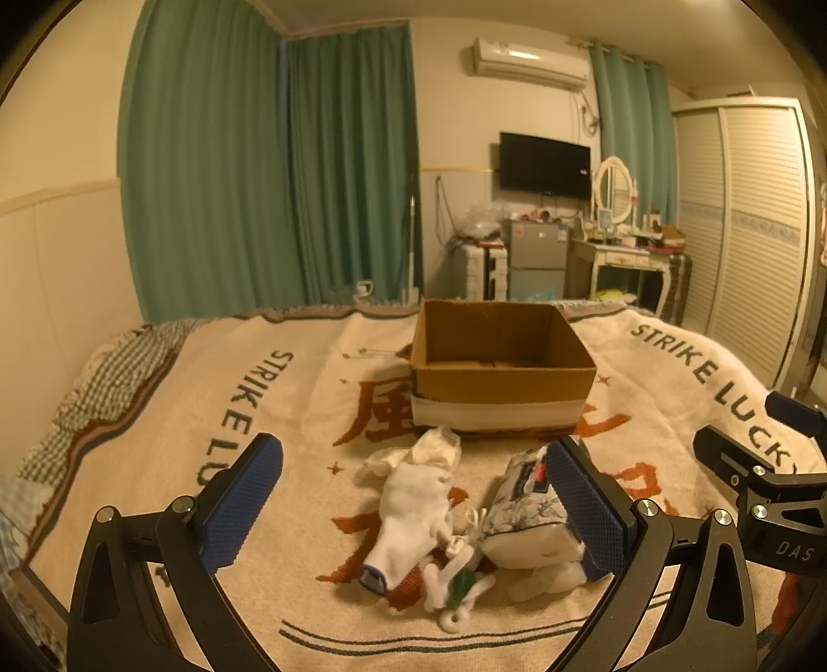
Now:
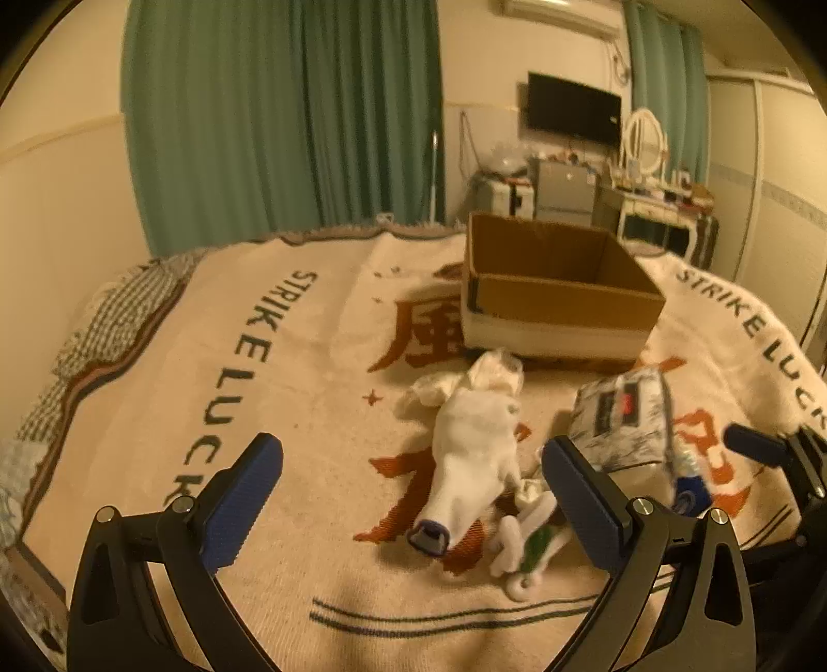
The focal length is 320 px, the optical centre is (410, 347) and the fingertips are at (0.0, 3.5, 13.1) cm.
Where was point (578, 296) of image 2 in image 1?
[510, 378]
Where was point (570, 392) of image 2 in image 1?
[507, 459]
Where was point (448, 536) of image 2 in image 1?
[385, 578]
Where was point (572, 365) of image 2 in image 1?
[513, 435]
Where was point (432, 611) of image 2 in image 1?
[377, 637]
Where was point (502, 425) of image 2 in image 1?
[432, 493]
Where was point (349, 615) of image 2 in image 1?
[310, 635]
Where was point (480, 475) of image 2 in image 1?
[413, 532]
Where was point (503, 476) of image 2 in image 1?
[433, 533]
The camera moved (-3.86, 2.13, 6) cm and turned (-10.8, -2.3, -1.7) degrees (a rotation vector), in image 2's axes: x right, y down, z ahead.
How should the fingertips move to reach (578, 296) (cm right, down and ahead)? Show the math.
Match in image 1: (510, 378)
Lens distortion: too large to triangulate
Depth by eye ≈ 25.8 cm
Right of the camera ≈ 15.2 cm
Down from the camera ≈ -4.5 cm
From the fingertips = (right, down, depth) − fingertips = (15.2, -4.5, 25.8) − (0.0, 3.5, 13.1) = (15.2, -8.0, 12.7) cm
If I closed now, would that point be between the fingertips? no
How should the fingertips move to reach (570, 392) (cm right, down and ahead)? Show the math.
Match in image 1: (507, 459)
Lens distortion: too large to triangulate
Depth by eye ≈ 29.5 cm
Right of the camera ≈ 16.3 cm
Down from the camera ≈ 4.6 cm
From the fingertips = (right, down, depth) − fingertips = (16.3, 4.6, 29.5) − (0.0, 3.5, 13.1) = (16.3, 1.1, 16.4) cm
If I closed now, would that point be between the fingertips? no
